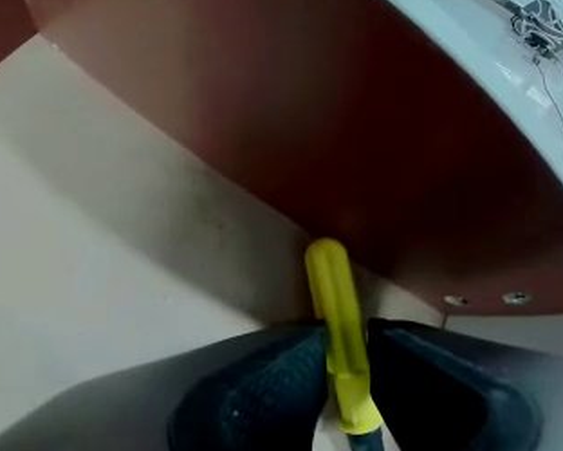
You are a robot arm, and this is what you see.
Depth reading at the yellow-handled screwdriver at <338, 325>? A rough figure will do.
4 in
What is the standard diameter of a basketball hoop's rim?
The standard rim of a basketball hoop is 18 inches (about 46 centimetres) in diameter.
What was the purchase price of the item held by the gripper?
The photo does not show what the item cost, so its price cannot be determined.
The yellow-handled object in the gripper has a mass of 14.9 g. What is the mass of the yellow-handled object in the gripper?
14.9 g
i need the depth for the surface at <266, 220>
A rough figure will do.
5 in
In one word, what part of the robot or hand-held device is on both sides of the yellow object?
Gripper
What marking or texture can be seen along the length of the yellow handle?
Lengthwise grooves or ridges
